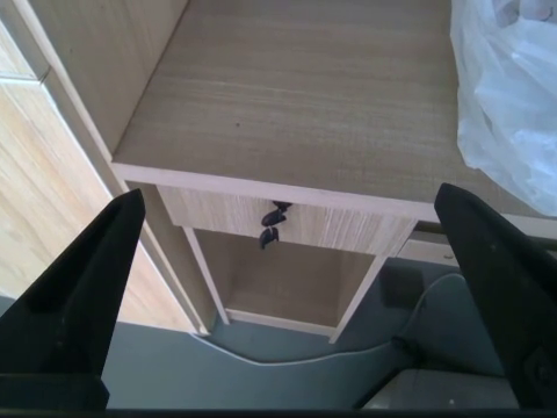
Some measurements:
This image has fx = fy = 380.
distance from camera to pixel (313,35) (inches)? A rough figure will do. 19 inches.
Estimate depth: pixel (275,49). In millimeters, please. 462 millimeters.
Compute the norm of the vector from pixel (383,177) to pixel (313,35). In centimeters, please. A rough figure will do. 23 centimeters.
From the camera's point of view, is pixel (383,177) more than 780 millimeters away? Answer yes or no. No.
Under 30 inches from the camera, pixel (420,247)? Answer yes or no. Yes.
